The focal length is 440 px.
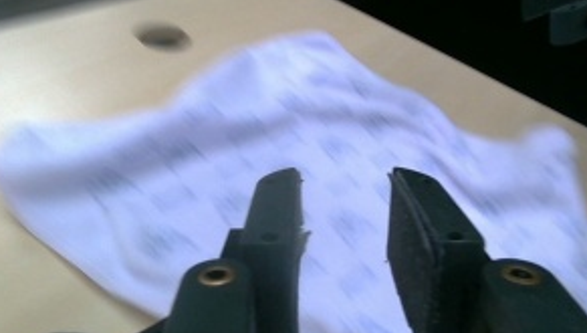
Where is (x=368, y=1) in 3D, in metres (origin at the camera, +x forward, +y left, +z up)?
(0.997, -0.170, 0.375)

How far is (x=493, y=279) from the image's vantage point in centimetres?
6.7

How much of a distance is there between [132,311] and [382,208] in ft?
0.590

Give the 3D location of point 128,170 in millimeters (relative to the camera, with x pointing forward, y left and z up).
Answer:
(301, 113, -3)

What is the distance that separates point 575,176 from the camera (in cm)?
39.1

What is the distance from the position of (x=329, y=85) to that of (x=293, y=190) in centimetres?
34.6

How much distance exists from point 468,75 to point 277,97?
24.1 centimetres

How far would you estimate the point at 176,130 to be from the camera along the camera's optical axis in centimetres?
34.1

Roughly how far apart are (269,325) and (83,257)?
8.23 inches

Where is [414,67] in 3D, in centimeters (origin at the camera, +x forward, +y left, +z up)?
(48.7, -13.5, 11.0)

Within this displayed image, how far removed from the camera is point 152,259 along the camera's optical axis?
0.255 meters

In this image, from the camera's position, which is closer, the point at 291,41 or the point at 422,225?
the point at 422,225

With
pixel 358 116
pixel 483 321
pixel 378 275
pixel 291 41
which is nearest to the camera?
pixel 483 321

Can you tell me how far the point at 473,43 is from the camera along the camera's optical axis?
846 millimetres

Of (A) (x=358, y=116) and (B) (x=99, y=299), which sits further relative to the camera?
(A) (x=358, y=116)

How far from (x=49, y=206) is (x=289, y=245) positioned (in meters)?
0.245

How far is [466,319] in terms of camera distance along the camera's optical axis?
76 millimetres

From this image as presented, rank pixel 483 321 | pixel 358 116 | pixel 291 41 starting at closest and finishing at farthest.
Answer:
pixel 483 321
pixel 358 116
pixel 291 41

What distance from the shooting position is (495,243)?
314 mm

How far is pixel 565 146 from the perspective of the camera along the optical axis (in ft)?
1.393

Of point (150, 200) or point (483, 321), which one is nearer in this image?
point (483, 321)

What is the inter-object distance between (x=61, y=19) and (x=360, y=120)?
302 millimetres

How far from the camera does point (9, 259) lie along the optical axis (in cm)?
24.0
